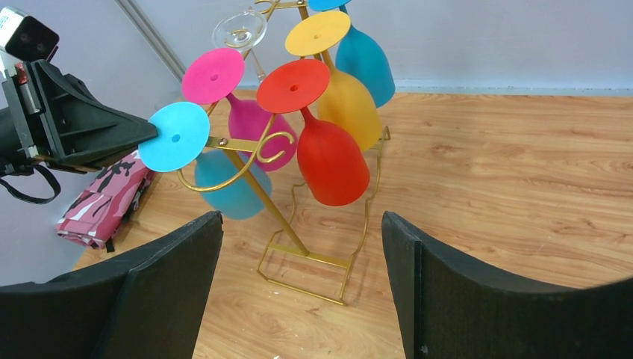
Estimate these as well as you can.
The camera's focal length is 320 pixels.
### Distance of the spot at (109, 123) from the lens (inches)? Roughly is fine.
Roughly 12 in.

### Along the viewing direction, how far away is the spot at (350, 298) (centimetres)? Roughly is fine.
51 cm.

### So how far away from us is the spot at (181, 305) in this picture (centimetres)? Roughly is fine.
Estimated at 10 cm.

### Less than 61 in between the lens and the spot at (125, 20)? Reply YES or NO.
YES.

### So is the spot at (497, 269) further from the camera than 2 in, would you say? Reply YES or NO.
YES.

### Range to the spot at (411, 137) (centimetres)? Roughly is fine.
It's 65 cm away.

